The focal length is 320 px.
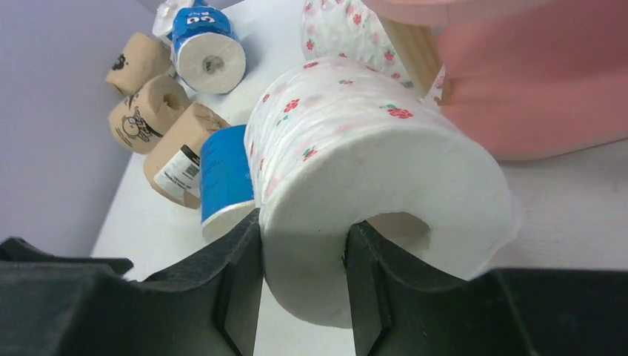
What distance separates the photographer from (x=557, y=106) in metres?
0.249

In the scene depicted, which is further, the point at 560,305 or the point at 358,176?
the point at 358,176

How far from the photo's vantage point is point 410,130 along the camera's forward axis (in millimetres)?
109

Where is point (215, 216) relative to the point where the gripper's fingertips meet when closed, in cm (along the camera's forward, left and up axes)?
(15.8, 8.9, -1.9)

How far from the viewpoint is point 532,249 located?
249 millimetres

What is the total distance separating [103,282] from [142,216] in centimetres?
62.2

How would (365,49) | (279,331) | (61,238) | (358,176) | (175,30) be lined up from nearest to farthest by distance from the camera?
(358,176) → (365,49) → (279,331) → (175,30) → (61,238)

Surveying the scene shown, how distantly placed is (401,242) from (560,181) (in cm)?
19.8

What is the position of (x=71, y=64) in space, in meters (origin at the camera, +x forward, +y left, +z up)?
(0.640, 0.484, 0.227)

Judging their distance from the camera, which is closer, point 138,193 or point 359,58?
point 359,58

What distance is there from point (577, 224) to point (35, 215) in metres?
0.807

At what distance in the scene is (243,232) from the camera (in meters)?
0.111

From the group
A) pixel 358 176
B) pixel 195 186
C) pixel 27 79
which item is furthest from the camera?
pixel 27 79

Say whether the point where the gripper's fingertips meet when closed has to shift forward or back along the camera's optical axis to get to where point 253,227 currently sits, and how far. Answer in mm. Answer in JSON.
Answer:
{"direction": "back", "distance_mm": 32}

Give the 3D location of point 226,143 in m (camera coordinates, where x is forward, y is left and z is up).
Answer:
(0.340, 0.089, 0.036)

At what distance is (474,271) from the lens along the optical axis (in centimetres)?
15.0

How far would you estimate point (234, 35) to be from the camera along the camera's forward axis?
531mm

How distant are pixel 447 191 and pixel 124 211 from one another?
2.162ft

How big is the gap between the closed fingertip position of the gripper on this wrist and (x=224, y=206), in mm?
174

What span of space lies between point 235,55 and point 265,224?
0.469 meters

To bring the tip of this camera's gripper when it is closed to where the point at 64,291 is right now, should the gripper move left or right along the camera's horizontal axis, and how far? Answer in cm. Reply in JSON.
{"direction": "left", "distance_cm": 2.2}

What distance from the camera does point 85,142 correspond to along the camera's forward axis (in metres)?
0.661

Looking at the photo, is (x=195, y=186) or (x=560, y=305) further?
(x=195, y=186)

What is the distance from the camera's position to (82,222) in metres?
0.661

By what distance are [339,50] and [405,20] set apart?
0.600 ft

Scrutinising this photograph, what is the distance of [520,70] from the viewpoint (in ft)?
0.902

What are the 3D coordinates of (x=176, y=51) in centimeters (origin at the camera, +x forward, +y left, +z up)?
(49.4, 20.9, 19.5)
